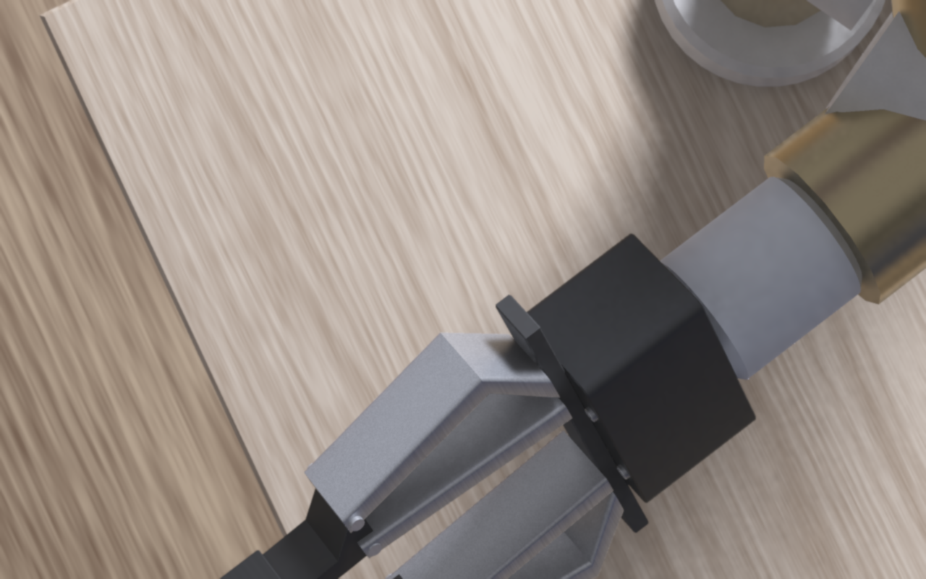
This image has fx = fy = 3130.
distant one of the point at column 880, row 285, the point at column 520, row 456: the point at column 520, row 456
the point at column 26, row 551 depth value: 2.3 m
sensor-to-point at column 817, row 26 distance: 1.3 m
camera range to the point at column 705, row 358: 1.0 m
the point at column 849, row 307 distance to camera: 1.3 m
depth reading for the point at column 720, row 15: 1.3 m
